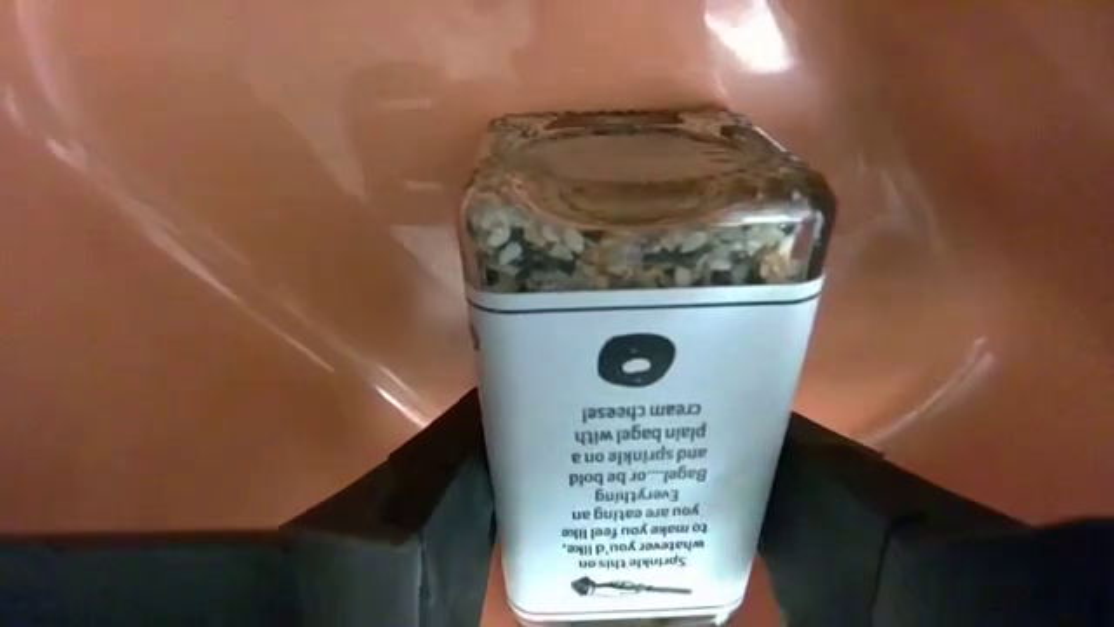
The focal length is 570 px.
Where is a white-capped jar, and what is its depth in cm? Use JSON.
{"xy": [648, 218], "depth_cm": 6.2}
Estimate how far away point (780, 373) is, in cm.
7.1
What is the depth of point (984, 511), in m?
0.062
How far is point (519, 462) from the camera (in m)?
0.076
